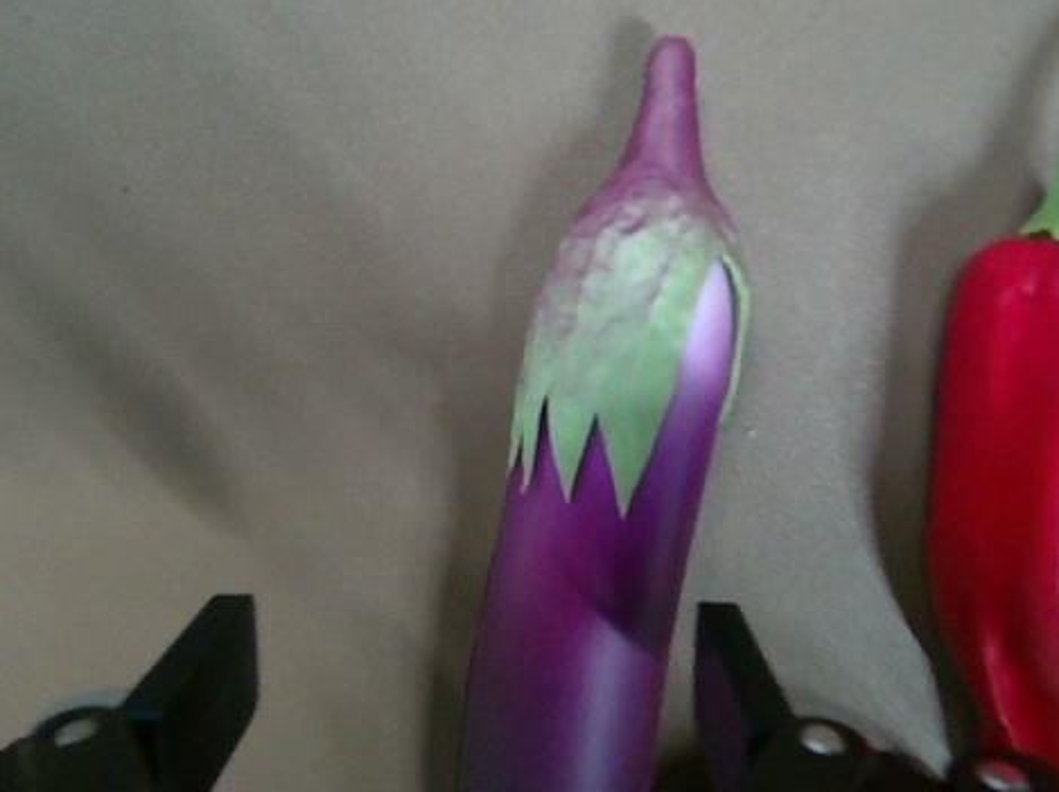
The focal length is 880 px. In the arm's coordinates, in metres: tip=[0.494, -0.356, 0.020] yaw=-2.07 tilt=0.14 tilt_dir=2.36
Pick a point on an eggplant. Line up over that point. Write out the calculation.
Eggplant: pixel (592, 619)
Spot straight below the gripper: (476, 663)
Gap right in the picture: about 0.022 m
Gap up in the picture: about 0.019 m
Picture right, in the arm's axes = (cos(yaw), sin(yaw)) = (cos(-2.07), sin(-2.07)) = (-0.479, -0.878)
Picture up, in the arm's axes = (-sin(yaw), cos(yaw)) = (0.878, -0.479)
Move = gap right * picture right + gap up * picture up = 0.022 * (-0.479, -0.878) + 0.019 * (0.878, -0.479) = (0.006, -0.028) m
Target = tip + move = (0.494, -0.356) + (0.006, -0.028) = (0.500, -0.384) m
Length of the move = sqrt(0.006^2 + (-0.028)^2) = 0.029 m
Lined up to begin with (within 0.02 m)? 0.029 >= 0.02, so no
